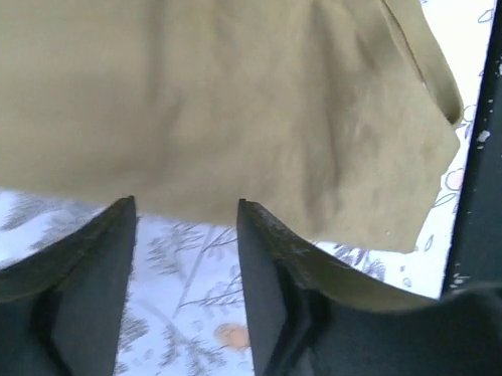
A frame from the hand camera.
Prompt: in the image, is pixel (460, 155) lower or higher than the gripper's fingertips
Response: Higher.

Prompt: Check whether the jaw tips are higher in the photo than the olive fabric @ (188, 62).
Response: No.

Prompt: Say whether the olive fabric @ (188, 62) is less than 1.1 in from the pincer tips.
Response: No.

